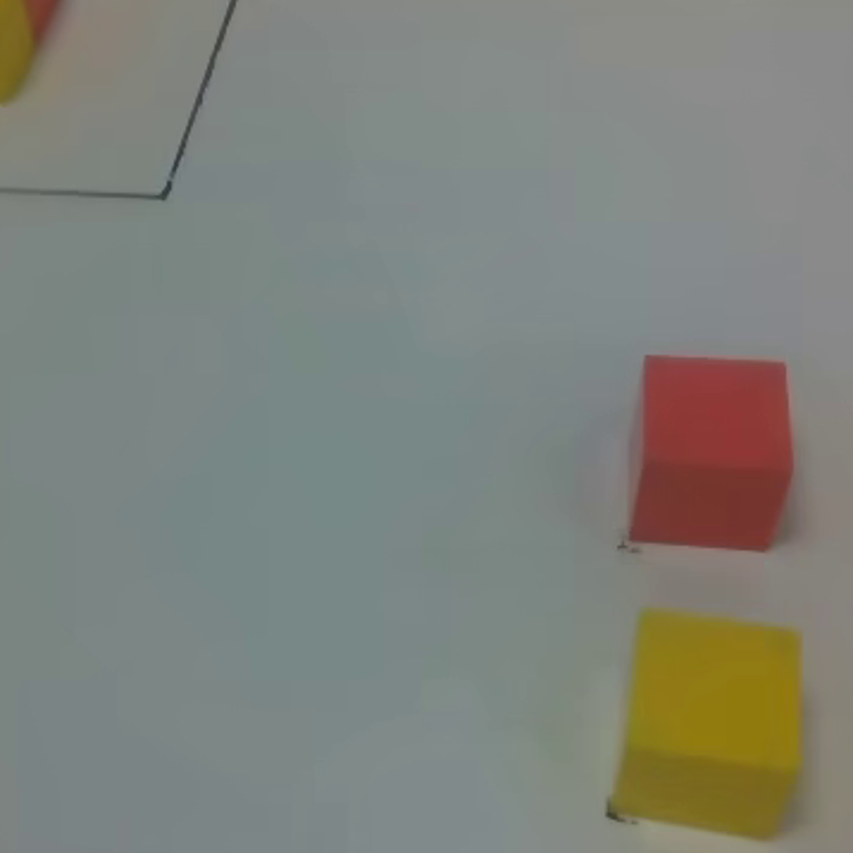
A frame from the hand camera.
- If a printer prints this photo starting from its top edge, which of the yellow cube at x=711, y=725 or the red cube at x=711, y=453 gets printed first?
- The red cube
- To slide the yellow cube at x=711, y=725 to the horizontal centre of the photo, which way should it move, left or right?
- Left
- Which thirds line would the yellow cube at x=711, y=725 have to cross the centre of the frame to reach: left or right?
- Left
